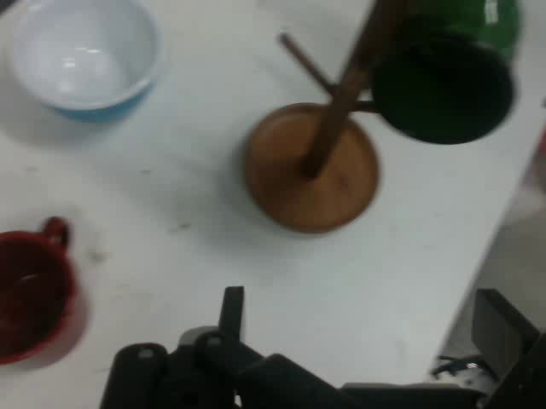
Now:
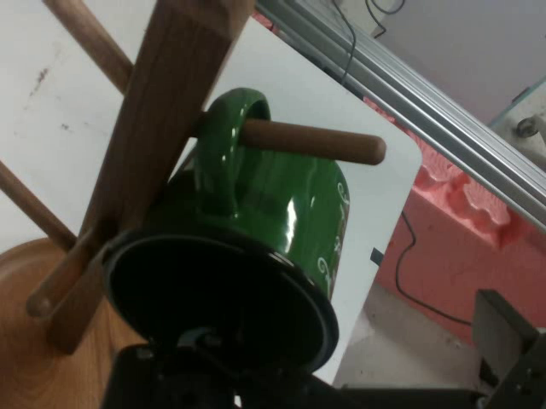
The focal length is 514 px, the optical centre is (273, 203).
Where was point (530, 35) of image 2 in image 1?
out of view
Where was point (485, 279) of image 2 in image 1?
out of view
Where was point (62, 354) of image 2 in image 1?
[308, 178]
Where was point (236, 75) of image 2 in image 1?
out of view
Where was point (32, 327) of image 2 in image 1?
[288, 163]
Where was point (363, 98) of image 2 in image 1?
out of view
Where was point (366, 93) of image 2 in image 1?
out of view
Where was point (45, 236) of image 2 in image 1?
[284, 105]
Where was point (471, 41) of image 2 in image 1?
out of view
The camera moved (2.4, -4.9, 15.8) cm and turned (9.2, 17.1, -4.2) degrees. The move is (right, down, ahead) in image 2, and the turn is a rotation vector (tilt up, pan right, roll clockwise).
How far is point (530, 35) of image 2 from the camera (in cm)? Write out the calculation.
Match in image 1: out of view, so can't triangulate
Estimated depth ≈ 88.2 cm
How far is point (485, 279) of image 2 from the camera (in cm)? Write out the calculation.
Match in image 1: out of view, so can't triangulate
Estimated depth ≈ 110.0 cm
